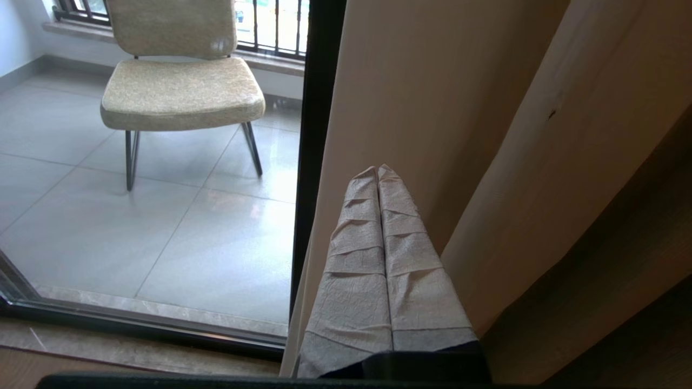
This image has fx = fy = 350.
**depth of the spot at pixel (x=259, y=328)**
About 1.19 m

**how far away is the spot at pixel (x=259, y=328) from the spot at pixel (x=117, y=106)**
About 0.97 m

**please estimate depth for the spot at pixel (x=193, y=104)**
About 1.39 m

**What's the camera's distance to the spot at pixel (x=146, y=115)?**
About 1.31 m

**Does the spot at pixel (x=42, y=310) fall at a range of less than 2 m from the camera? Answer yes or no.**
Yes

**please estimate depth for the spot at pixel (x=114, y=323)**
About 1.11 m

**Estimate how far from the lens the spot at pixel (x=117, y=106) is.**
About 1.28 m

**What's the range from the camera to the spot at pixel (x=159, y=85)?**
About 1.46 m

